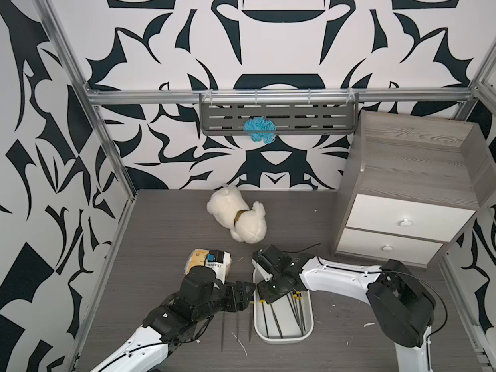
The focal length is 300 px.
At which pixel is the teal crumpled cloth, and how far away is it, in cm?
(262, 123), 92.0 cm
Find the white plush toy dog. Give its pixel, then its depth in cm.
(247, 224), 101.7 cm
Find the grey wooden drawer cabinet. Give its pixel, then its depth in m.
(409, 183), 0.811 m
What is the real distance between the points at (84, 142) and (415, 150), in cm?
103.1
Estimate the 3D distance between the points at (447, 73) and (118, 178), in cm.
117.7
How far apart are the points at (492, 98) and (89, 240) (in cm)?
128.8
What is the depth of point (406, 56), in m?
0.875
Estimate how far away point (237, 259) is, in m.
1.025
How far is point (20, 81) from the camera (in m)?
0.703
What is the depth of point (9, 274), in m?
0.669
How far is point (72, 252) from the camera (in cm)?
90.6
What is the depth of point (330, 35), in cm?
83.3
